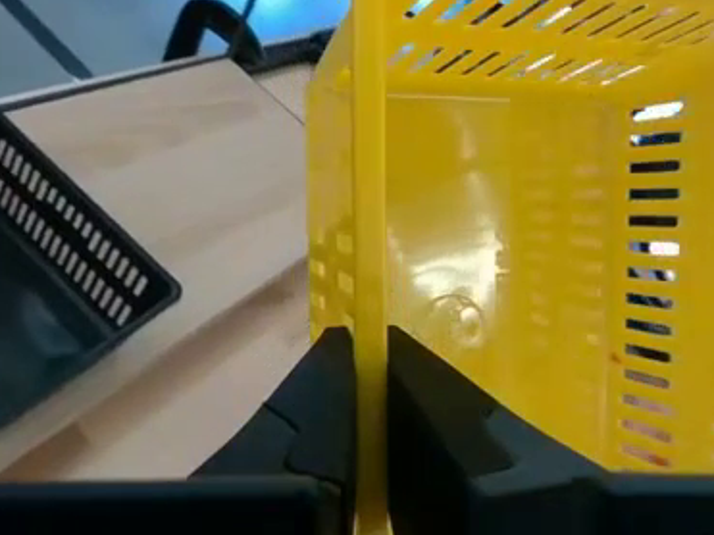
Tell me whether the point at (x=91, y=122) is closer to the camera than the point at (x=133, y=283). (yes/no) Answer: No.
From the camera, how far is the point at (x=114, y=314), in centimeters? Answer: Around 32.0 cm.
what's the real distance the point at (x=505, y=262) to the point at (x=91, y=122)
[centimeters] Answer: Looks like 35.7 cm.
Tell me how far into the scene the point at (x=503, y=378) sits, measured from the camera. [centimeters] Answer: About 17.6 cm.
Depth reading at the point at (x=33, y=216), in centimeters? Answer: Around 32.0 cm.
